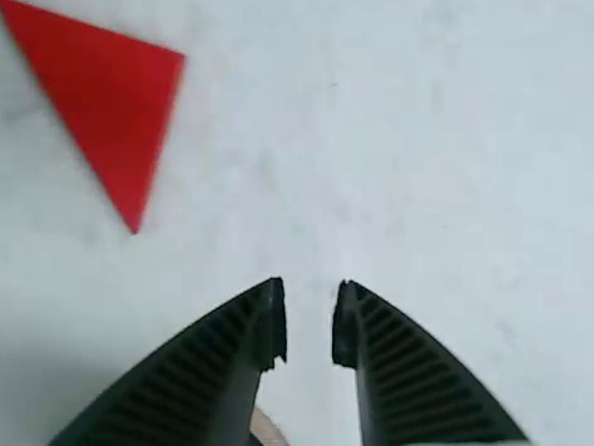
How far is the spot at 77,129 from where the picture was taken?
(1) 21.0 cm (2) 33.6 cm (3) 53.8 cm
(1) 21.0 cm
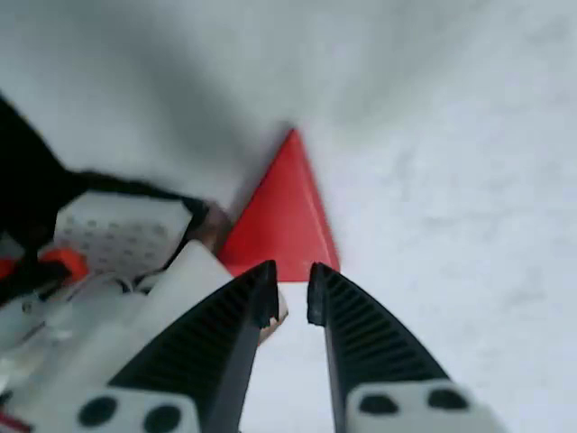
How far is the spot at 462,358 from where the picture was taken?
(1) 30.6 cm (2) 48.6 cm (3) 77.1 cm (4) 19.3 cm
(4) 19.3 cm
